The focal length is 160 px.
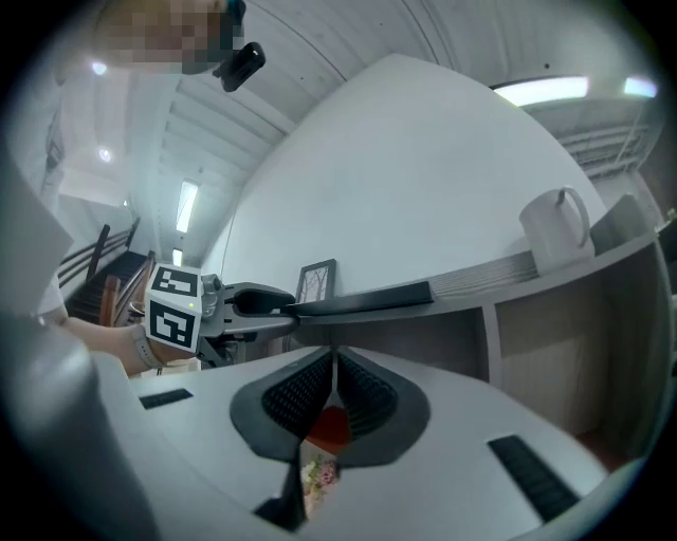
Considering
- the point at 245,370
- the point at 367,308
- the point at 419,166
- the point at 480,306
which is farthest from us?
the point at 419,166

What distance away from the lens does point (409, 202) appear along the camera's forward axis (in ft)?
1.051

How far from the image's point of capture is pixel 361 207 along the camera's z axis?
0.407 metres

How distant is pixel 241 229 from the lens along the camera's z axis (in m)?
1.152

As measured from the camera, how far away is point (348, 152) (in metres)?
0.508

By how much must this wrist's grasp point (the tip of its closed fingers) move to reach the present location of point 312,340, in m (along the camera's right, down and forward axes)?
(-0.051, 0.103, 0.220)

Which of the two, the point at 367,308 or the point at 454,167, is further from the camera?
the point at 454,167

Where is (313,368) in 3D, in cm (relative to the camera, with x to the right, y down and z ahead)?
(-1.5, 5.8, 8.4)

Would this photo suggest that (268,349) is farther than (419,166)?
Yes

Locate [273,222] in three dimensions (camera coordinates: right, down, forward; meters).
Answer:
(-0.329, -0.231, 0.750)

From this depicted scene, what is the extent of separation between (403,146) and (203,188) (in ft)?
8.021

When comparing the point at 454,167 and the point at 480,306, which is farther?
the point at 454,167

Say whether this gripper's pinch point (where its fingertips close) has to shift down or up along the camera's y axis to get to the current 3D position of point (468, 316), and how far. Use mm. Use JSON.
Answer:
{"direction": "down", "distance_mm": 23}

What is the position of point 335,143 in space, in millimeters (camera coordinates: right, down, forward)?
(-15, -537, 583)

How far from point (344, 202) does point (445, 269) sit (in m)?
0.333

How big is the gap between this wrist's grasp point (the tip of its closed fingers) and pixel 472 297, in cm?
13.1

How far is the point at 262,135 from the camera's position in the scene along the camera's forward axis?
1238mm

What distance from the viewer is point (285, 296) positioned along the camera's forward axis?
9.69 inches

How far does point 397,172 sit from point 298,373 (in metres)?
0.444

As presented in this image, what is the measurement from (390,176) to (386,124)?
0.861ft

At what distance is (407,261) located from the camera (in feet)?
0.973

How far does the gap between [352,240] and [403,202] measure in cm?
15.1

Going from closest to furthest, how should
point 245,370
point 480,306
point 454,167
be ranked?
point 245,370 < point 480,306 < point 454,167

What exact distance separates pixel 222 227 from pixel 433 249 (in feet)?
8.283

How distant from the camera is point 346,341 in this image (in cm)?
33.7

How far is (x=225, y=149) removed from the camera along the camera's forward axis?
125.3 cm

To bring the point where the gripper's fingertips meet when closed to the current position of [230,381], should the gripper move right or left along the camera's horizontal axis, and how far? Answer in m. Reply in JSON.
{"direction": "left", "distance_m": 0.037}
